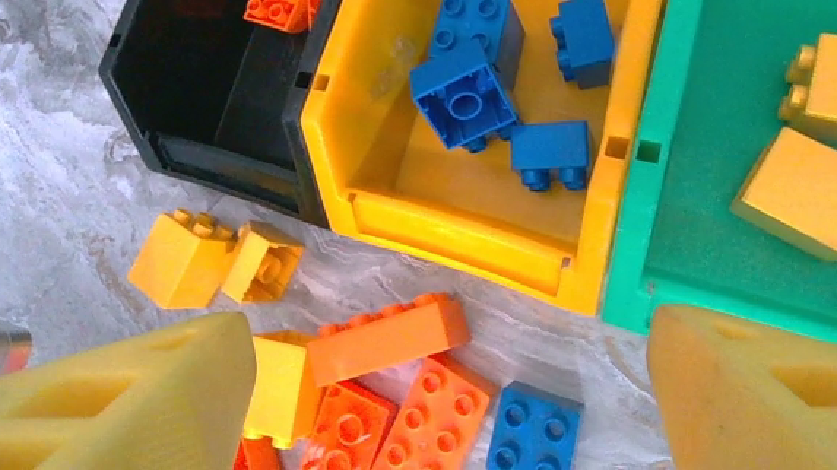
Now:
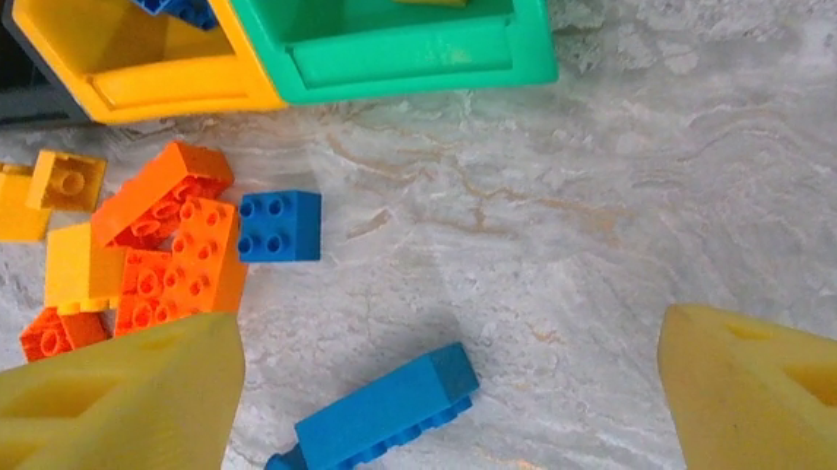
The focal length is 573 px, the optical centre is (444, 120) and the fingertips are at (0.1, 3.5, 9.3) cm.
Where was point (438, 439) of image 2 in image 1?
out of view
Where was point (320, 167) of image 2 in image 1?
[589, 372]
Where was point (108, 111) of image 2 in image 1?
[357, 232]
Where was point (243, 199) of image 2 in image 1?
[502, 390]
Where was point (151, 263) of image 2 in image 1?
[354, 403]
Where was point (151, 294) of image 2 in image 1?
[352, 444]
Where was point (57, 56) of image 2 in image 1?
[329, 167]
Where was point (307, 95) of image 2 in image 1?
[641, 331]
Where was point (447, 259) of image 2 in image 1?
out of view
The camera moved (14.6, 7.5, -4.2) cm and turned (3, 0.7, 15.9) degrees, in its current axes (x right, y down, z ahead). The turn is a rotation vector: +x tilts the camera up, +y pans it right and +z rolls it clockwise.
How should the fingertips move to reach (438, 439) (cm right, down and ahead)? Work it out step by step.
Same point in image 1: out of view, so can't triangulate
Estimated depth ≈ 22.6 cm
Right of the camera ≈ -0.2 cm
Down from the camera ≈ 12.8 cm
From the fingertips = (right, down, depth) − fingertips = (-0.2, 12.8, 22.6) − (0.1, 3.5, 9.3) = (-0.3, 9.3, 13.3) cm
Would the fingertips close on that exact spot? no
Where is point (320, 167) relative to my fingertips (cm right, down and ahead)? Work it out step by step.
Same point in image 1: (589, 372)
Lens distortion: small
With the camera's turn undone = (589, 372) rotated by (-3, -0.7, -15.9) degrees = (654, 357)
Parallax in x = 654 − 320 = 334 px
Pixels from centre = 654 − 444 = 210 px
Depth = (focal length × move right − pixels from centre × move ahead) / parallax = (573 × 14.6 − 210 × (-4.2)) / 334 = (8365.8 − (-882)) / 334 = 9247.8 / 334 = 27.7 cm
Right of the camera = (x − centre x) × depth / focal length = (320 − 444) × 27.7 / 573 = -6.0 cm
Down from the camera = (y − centre y) × depth / focal length = (167 − 120) × 27.7 / 573 = 2.3 cm
From the fingertips = (right, down, depth) − fingertips = (-6.0, 2.3, 27.7) − (0.1, 3.5, 9.3) = (-6.1, -1.2, 18.4) cm
Would the fingertips close on that exact spot? no
